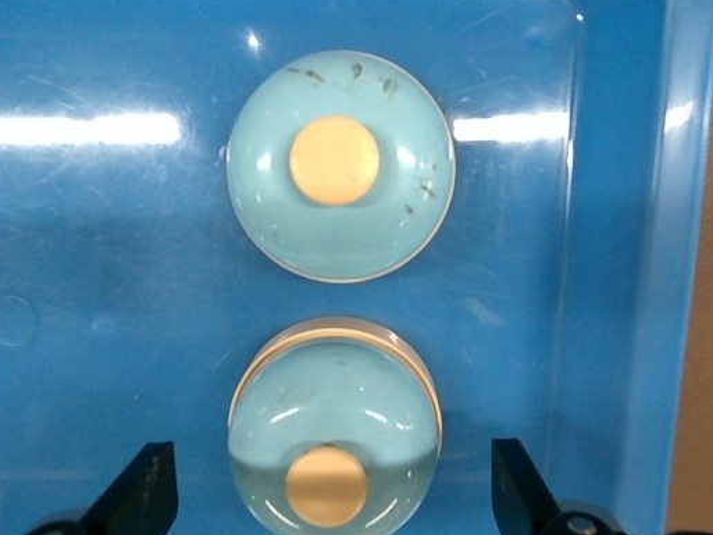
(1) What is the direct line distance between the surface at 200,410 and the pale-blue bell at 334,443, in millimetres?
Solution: Approximately 61 millimetres.
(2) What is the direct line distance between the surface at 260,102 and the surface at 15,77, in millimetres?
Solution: Approximately 86 millimetres.
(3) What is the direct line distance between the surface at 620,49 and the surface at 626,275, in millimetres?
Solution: Approximately 60 millimetres.
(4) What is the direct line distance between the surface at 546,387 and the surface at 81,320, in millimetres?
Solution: Approximately 148 millimetres.
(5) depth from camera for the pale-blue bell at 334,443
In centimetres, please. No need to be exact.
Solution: About 13 centimetres.
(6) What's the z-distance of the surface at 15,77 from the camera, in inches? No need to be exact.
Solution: That's 6 inches.
